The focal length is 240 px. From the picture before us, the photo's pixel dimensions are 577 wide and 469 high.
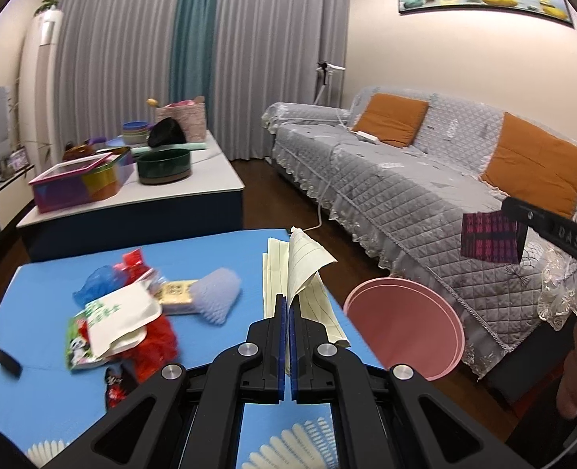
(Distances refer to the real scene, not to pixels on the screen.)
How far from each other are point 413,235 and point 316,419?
64.7 cm

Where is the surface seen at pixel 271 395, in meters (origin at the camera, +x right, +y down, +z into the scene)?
(-0.005, 0.049, 0.063)

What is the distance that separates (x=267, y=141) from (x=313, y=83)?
0.788 meters

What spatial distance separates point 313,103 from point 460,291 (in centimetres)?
229.9

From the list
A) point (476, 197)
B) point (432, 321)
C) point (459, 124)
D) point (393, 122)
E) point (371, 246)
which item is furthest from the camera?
point (393, 122)

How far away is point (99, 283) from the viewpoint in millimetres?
250

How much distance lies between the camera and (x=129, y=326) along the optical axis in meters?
0.198

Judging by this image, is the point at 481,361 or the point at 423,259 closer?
the point at 481,361

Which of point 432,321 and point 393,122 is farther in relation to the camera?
point 393,122

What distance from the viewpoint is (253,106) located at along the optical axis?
6.741 feet

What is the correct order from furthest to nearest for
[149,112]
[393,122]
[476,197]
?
[149,112]
[393,122]
[476,197]

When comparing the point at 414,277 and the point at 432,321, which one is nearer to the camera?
the point at 432,321

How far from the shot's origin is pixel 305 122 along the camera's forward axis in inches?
69.73

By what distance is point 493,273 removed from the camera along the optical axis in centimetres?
44.4

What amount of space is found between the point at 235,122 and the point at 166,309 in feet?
7.032

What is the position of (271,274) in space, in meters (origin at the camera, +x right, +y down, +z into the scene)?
(-0.012, 0.026, 0.160)

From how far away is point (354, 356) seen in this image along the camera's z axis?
7.3 cm

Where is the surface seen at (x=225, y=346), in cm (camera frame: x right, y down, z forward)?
(-8.1, 14.5, 28.6)

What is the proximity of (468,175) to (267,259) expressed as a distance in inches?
45.92

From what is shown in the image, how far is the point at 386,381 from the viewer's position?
0.066m

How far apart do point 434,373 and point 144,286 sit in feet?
1.704

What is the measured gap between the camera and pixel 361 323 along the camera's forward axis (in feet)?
1.649

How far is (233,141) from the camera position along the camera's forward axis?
2.171 metres
